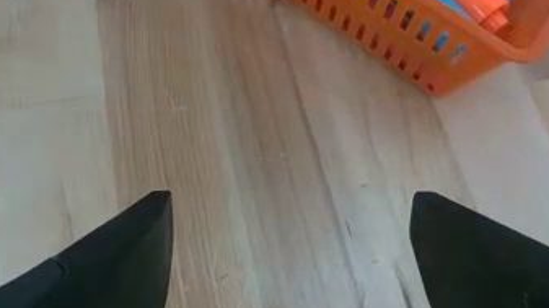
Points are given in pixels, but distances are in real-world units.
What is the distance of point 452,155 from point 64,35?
0.165 metres

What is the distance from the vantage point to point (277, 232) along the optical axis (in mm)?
192

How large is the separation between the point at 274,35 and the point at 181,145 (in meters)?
0.064

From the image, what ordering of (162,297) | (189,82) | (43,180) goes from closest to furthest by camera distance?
(162,297), (43,180), (189,82)

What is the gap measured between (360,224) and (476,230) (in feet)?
0.365

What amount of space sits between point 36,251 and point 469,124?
0.565 feet

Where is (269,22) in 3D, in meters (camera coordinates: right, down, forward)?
(-0.002, -0.057, 0.226)

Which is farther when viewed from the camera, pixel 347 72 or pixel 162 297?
pixel 347 72

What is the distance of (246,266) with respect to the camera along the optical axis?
18.7cm

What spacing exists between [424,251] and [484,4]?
131mm

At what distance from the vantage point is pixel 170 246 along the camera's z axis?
0.331 feet

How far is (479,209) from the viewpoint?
0.676 feet

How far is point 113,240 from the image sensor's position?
0.264 ft

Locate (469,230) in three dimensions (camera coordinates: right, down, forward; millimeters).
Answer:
(31, 12, 87)

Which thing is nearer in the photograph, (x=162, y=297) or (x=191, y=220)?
(x=162, y=297)

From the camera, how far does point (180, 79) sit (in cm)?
21.0

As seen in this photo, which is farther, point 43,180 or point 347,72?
point 347,72

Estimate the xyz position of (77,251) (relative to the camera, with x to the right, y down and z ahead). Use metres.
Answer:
(-0.029, 0.014, 0.076)

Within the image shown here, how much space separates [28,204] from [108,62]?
0.064m

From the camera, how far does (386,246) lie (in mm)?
196

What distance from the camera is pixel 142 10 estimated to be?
22.1 cm

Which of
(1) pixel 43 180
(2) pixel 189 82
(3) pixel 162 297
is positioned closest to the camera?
(3) pixel 162 297

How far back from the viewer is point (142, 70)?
210 millimetres
